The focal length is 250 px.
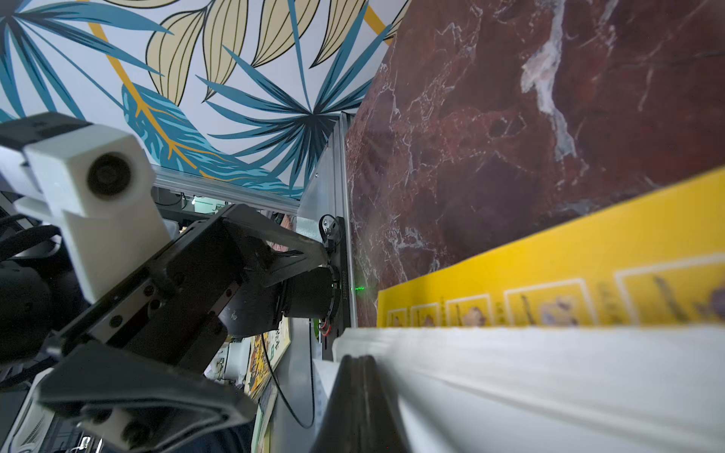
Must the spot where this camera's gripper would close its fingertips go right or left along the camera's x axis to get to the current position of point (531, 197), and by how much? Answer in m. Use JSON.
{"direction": "right", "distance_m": 0.093}

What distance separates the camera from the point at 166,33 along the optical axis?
1.188 feet

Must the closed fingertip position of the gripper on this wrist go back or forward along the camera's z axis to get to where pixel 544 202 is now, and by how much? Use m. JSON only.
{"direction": "forward", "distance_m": 0.034}

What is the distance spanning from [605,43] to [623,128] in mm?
42

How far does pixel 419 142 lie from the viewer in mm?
238

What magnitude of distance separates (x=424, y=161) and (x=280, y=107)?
346 millimetres

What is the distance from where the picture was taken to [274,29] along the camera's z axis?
0.368m

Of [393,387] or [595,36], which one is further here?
[595,36]

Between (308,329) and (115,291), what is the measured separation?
32.9 centimetres

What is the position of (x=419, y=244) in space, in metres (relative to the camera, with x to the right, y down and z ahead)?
(0.053, 0.017, 0.214)

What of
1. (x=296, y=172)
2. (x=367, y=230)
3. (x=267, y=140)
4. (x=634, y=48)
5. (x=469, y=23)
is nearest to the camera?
(x=634, y=48)

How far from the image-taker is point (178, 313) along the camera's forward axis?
0.160m

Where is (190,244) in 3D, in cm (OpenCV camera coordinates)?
(-10.6, 1.3, 16.3)

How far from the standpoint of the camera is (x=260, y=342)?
0.666m

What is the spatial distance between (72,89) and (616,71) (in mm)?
676

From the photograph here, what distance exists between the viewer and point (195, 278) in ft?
0.545

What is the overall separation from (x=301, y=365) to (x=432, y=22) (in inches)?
18.83

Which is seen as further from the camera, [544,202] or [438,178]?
[438,178]

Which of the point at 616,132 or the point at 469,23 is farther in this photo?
the point at 469,23

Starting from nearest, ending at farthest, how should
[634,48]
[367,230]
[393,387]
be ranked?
1. [393,387]
2. [634,48]
3. [367,230]

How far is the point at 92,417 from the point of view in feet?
0.351

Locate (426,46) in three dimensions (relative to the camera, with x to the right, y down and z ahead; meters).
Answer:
(0.071, -0.163, 0.253)

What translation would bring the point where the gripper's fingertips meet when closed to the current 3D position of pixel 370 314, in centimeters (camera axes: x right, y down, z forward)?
(1.4, 4.0, 17.4)

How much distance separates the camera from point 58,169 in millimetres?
101

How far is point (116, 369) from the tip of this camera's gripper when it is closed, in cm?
9.9

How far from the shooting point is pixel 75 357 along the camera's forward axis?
0.348 feet

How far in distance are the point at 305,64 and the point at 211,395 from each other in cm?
43.2
